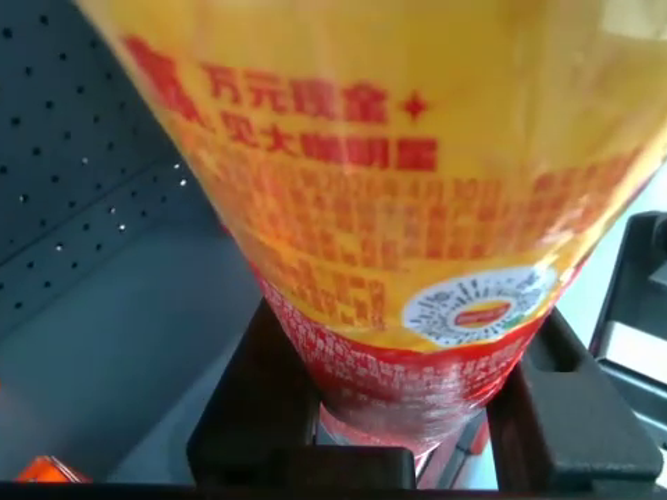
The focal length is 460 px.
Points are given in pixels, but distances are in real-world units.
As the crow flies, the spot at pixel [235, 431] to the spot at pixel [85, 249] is 14.5 inches.
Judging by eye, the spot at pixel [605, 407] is 2.7 inches from the camera.
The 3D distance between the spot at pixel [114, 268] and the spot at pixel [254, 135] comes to 16.0 inches.
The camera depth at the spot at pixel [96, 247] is 15.5 inches.
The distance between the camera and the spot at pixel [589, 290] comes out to 20.0 inches.
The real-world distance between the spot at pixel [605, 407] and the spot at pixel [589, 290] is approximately 19.9 inches.
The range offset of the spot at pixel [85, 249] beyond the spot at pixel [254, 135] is 13.7 inches.
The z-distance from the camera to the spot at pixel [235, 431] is 2.7 inches.
